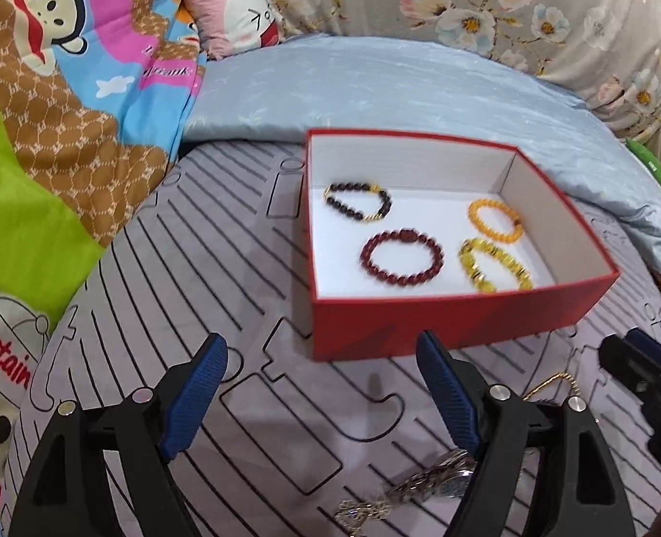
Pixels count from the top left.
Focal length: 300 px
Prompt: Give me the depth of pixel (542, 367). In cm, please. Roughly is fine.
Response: 17cm.

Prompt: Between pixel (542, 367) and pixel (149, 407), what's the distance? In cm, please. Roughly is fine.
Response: 23cm.

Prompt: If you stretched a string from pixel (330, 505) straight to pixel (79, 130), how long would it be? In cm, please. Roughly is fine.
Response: 43cm.

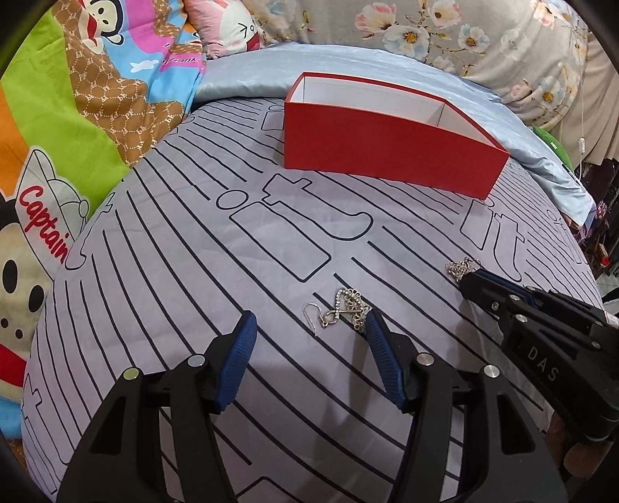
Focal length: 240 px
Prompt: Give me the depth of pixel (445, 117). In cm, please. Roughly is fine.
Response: 28cm.

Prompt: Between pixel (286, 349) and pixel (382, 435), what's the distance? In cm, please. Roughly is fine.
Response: 7cm.

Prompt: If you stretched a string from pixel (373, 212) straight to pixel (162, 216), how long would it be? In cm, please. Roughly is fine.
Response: 17cm.

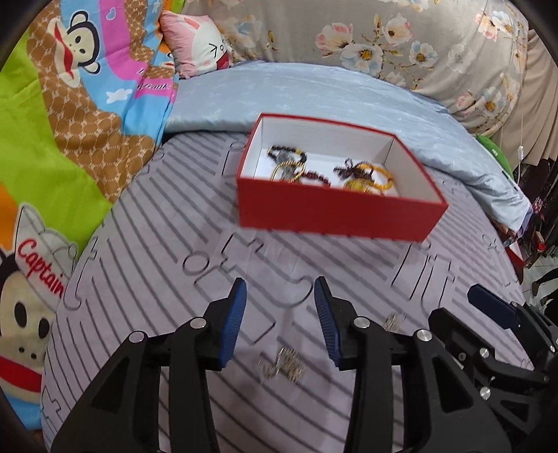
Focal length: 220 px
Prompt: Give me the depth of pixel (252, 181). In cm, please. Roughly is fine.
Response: 18cm.

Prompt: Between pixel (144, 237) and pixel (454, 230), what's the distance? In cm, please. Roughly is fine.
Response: 42cm.

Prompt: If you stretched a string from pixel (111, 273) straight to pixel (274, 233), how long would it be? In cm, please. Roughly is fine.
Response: 18cm.

